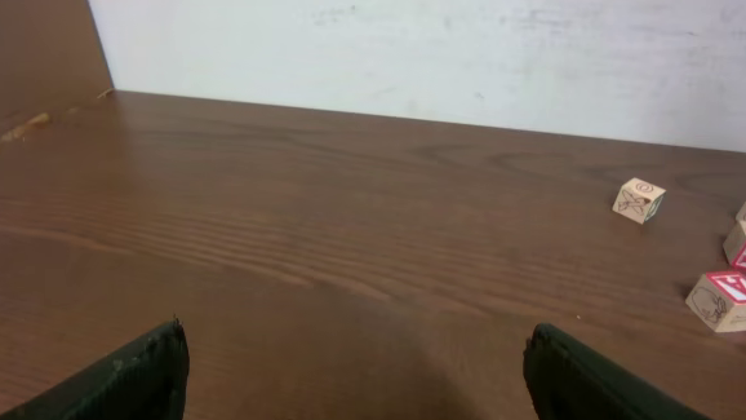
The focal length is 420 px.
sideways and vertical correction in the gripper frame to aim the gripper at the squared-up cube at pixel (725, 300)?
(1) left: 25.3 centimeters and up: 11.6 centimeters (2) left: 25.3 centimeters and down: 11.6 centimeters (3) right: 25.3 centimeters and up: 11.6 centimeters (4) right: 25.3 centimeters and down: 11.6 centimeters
(4) right: 25.3 centimeters and down: 11.6 centimeters
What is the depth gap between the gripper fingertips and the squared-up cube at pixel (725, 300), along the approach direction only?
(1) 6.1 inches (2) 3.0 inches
(1) 6.1 inches
